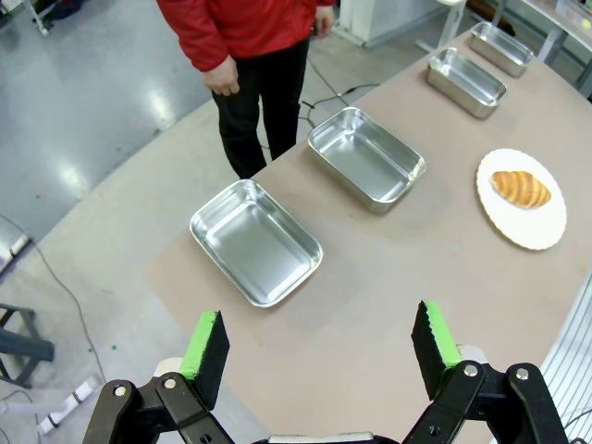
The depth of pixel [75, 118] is 1.916 m.
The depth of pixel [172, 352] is 1.321 m.
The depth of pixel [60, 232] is 1.572 m.
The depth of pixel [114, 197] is 1.653 m.
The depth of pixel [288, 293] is 0.458 m.
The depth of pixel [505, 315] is 0.470 m.
